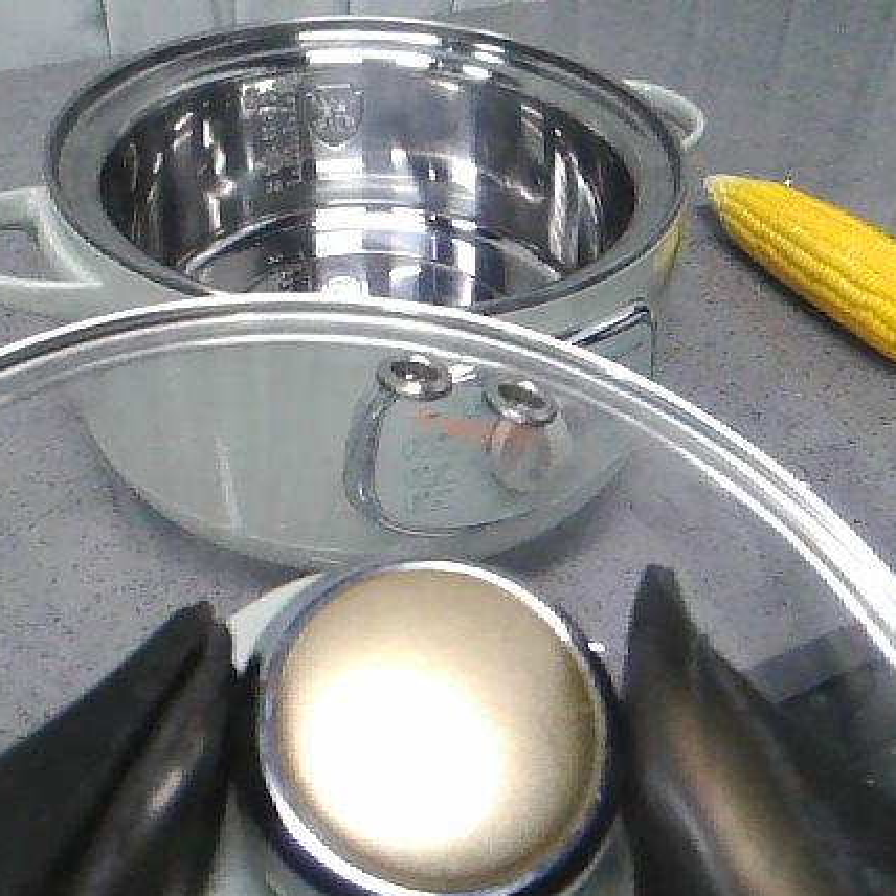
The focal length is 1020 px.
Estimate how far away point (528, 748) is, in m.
0.104
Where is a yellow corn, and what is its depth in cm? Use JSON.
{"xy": [869, 281], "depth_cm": 51.4}
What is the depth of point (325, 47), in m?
0.468
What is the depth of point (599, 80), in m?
0.442
